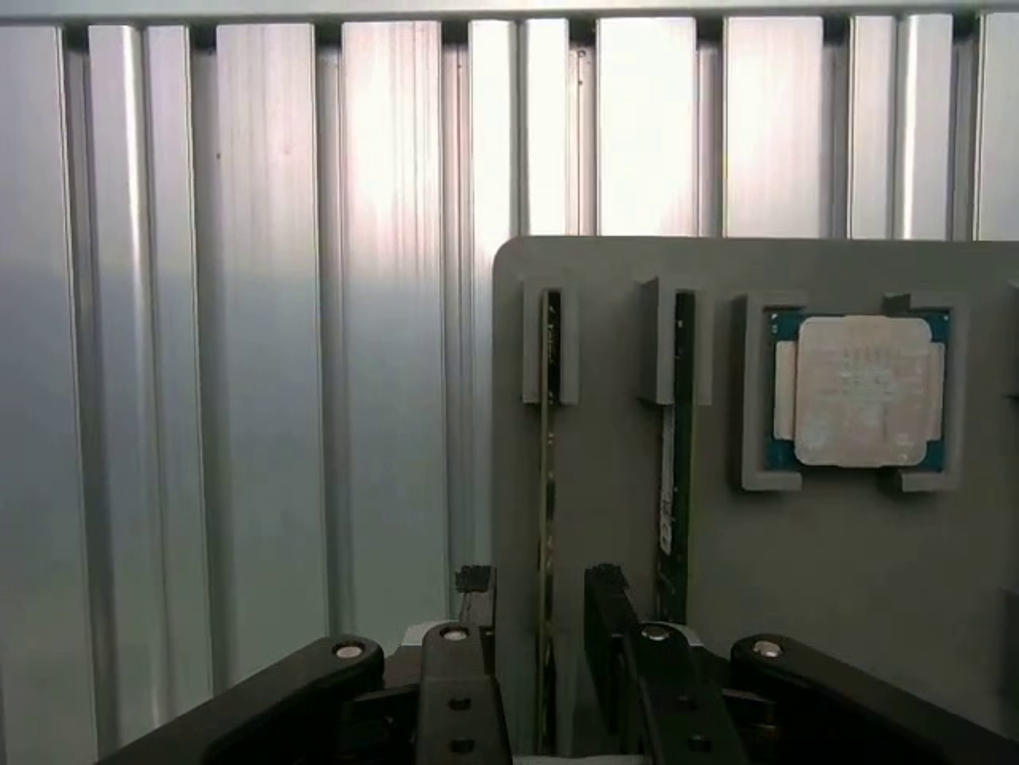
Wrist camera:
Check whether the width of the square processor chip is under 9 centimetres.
yes
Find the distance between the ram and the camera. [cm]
about 17.6 centimetres
